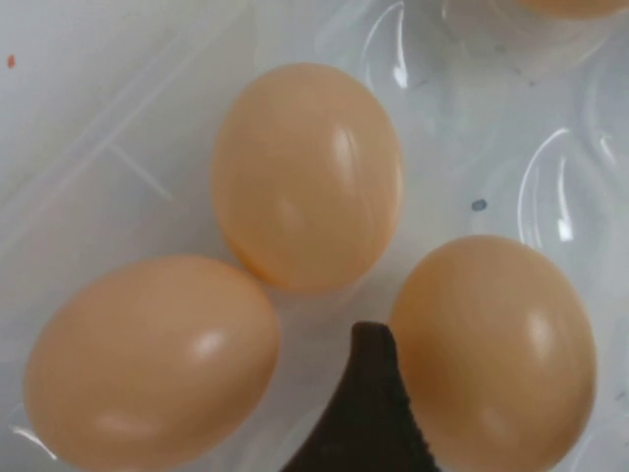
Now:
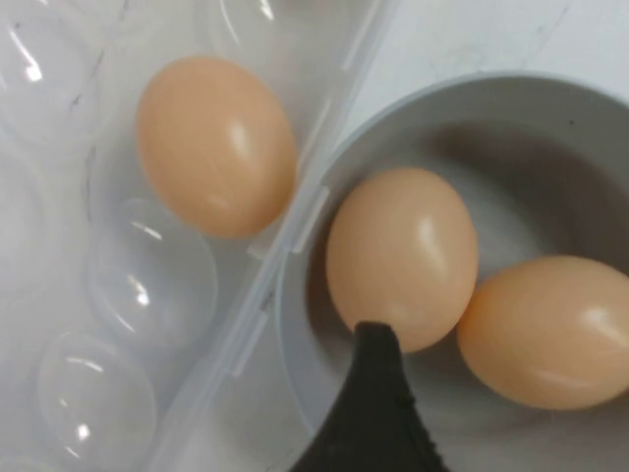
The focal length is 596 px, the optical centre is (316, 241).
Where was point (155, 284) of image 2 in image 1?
out of view
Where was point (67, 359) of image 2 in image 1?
out of view
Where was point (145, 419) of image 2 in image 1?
out of view
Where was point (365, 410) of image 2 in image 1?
on the gripper
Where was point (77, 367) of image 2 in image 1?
out of view
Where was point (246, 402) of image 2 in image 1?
out of view
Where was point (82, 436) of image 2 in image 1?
out of view
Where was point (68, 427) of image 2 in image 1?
out of view
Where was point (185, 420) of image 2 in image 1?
out of view
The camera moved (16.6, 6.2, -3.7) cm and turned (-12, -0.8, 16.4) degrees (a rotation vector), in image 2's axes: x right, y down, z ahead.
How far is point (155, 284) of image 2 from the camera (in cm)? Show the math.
Same point in image 1: out of view, so can't triangulate
Depth ≈ 21.2 cm
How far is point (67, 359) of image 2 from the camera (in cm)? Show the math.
Same point in image 1: out of view, so can't triangulate
Depth ≈ 21.5 cm
